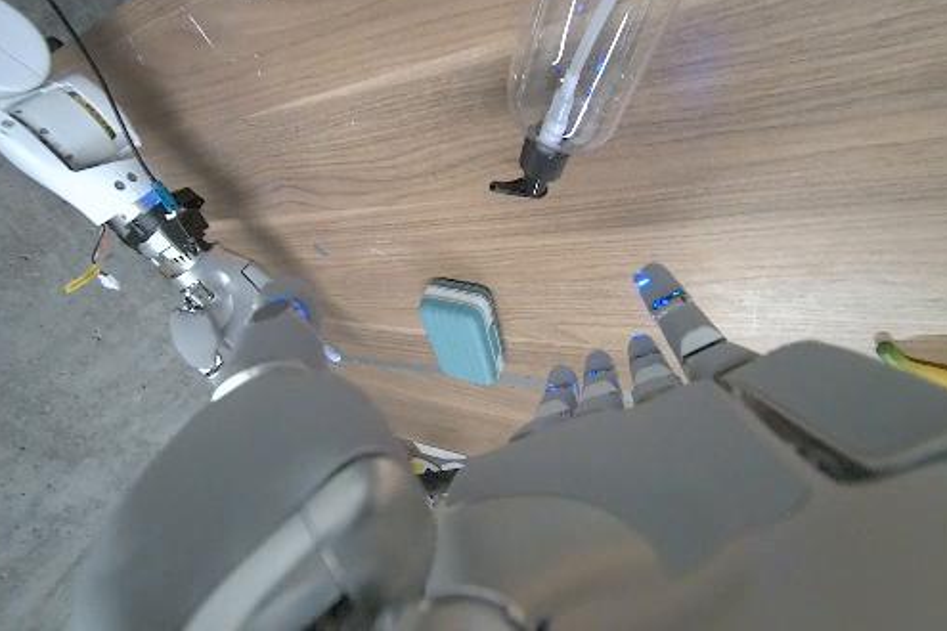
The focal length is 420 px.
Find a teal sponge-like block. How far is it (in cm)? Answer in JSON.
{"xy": [454, 306], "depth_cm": 43.6}
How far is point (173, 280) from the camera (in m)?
0.447
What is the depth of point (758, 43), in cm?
22.6
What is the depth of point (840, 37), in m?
0.211
